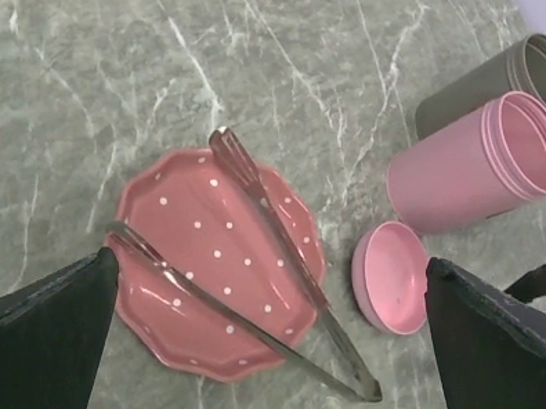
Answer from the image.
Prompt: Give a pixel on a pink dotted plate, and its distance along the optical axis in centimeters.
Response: (198, 243), 45.9 cm

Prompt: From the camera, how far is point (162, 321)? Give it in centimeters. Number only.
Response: 42.4

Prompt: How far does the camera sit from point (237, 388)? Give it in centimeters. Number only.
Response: 44.8

